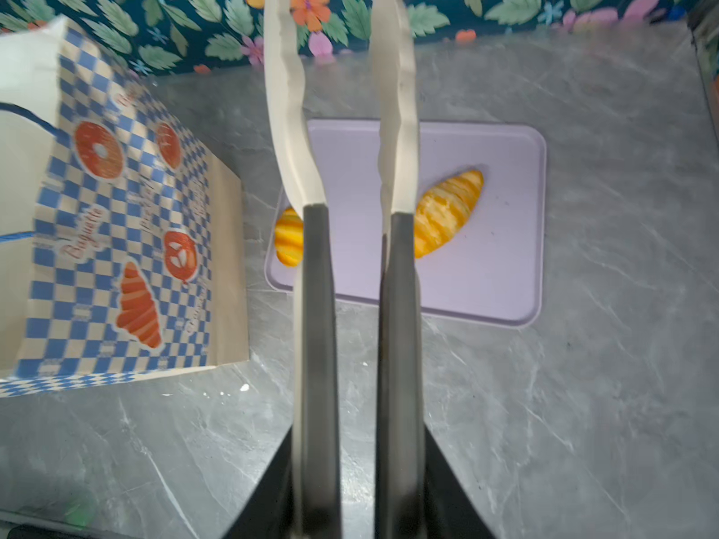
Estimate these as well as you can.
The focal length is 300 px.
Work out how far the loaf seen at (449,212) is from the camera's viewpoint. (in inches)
It's about 15.2 inches away.
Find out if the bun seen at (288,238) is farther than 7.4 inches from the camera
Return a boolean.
true
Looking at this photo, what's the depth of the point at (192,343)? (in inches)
Looks like 12.7 inches.
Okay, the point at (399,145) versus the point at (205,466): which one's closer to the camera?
The point at (399,145) is nearer the lens.
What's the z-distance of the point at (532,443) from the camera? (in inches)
Depth: 14.3 inches.
